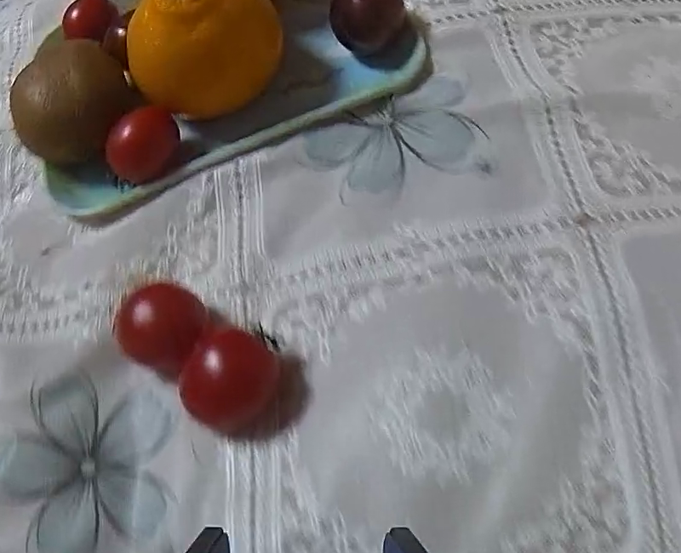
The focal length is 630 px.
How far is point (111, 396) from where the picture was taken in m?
0.232

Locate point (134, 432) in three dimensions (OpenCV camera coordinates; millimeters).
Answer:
(-78, 58, 225)

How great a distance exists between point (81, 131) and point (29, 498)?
160 millimetres

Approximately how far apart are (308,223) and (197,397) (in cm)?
8.5

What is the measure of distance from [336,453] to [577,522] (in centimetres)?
8.4

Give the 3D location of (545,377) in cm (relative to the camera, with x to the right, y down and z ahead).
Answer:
(6.9, 3.2, 20.4)

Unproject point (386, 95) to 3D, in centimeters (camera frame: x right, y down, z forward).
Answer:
(2.0, -8.1, 27.4)

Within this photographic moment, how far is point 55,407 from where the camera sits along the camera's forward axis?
0.737 feet

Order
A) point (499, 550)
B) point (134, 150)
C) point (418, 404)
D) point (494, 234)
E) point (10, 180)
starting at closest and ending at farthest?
point (499, 550) → point (418, 404) → point (494, 234) → point (134, 150) → point (10, 180)

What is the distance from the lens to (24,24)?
34.9cm

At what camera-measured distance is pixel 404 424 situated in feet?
0.673

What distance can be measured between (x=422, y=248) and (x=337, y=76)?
107mm

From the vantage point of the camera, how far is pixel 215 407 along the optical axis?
0.676 feet

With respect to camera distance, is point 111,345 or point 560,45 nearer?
point 111,345

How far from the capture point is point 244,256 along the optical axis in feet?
0.825

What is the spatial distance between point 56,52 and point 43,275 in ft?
0.354

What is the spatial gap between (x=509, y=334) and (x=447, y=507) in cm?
6.3

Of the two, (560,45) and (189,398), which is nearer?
(189,398)

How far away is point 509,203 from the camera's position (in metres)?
0.236

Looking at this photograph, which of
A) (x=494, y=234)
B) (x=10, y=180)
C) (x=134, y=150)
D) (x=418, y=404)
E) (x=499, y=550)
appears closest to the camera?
(x=499, y=550)

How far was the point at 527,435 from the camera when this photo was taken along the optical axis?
197mm

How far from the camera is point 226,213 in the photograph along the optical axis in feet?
0.863

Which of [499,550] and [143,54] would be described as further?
[143,54]
